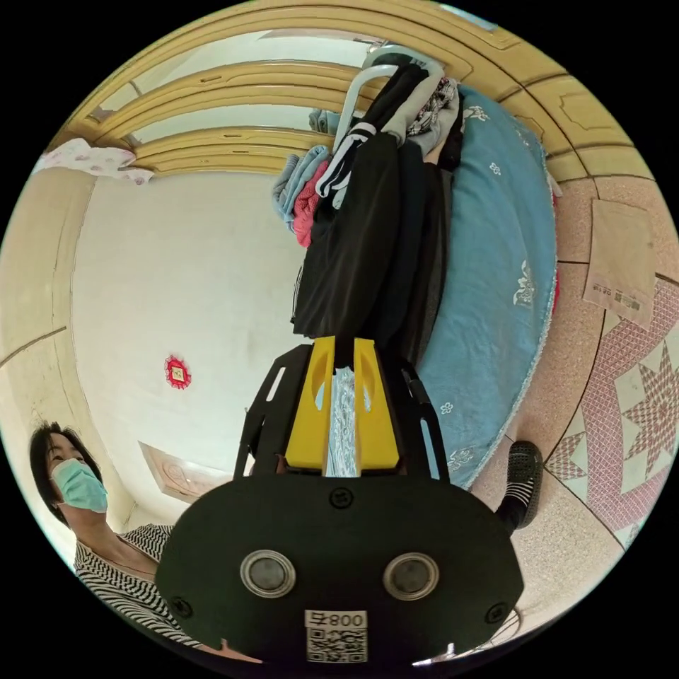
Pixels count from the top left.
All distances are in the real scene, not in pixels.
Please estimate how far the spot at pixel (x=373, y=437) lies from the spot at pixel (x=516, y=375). That's roughly 31.7 centimetres.
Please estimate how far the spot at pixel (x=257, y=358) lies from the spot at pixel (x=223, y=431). That's roughly 76.4 centimetres.
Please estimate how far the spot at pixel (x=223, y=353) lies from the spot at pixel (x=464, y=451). That's roughly 144.6 centimetres.
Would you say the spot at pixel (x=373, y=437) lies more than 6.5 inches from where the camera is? No
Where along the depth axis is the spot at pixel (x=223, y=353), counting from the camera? The spot at pixel (x=223, y=353) sits about 126.2 centimetres away.
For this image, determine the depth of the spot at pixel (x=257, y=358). Estimated at 132.0 centimetres.
